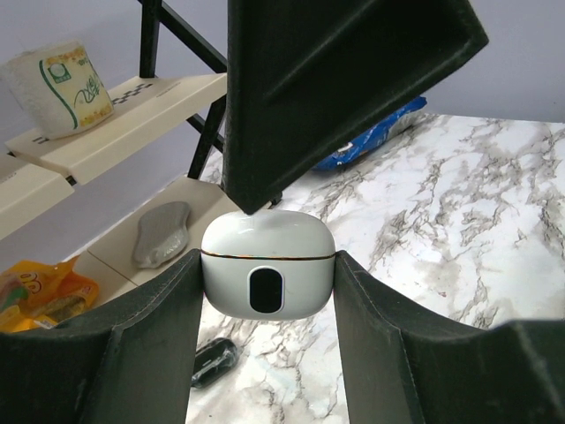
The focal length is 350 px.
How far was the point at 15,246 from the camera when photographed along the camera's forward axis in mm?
584

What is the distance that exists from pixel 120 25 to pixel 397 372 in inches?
29.44

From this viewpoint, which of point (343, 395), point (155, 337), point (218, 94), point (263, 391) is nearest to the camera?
point (155, 337)

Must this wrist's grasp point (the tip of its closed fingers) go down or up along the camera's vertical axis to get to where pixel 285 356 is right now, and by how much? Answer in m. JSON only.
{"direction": "down", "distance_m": 0.136}

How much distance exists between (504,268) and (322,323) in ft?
0.717

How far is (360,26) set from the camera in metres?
0.085

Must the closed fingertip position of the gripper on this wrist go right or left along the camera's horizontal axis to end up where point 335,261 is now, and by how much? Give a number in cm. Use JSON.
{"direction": "right", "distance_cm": 2.6}

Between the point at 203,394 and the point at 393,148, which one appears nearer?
the point at 203,394

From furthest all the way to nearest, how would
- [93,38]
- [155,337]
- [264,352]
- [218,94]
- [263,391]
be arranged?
[93,38] > [218,94] > [264,352] > [263,391] > [155,337]

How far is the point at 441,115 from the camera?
690 millimetres

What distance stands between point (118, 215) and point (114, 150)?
0.378m

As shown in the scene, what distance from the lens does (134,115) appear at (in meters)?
0.429

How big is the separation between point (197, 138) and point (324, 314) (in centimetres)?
53.9

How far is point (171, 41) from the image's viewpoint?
2.306 ft

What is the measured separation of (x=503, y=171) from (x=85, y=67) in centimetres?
59.9

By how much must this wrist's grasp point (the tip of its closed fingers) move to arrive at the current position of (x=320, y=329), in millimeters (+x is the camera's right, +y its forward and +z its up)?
(48, 246, -111)

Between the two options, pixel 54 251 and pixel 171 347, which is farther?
pixel 54 251

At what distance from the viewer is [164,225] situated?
0.562 metres

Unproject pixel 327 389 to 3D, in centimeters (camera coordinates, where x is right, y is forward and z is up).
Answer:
(4.3, 34.2, -17.2)

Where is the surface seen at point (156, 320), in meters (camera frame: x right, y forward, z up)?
(-0.032, 0.086, -0.026)

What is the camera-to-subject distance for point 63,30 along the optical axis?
22.21 inches

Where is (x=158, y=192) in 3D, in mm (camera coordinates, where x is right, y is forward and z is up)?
(-273, 746, 52)

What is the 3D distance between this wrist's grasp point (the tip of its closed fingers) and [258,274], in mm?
21

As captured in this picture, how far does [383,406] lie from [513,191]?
512 mm

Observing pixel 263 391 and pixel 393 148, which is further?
pixel 393 148

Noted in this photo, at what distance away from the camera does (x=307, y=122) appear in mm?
98

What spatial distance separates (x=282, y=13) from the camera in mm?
84
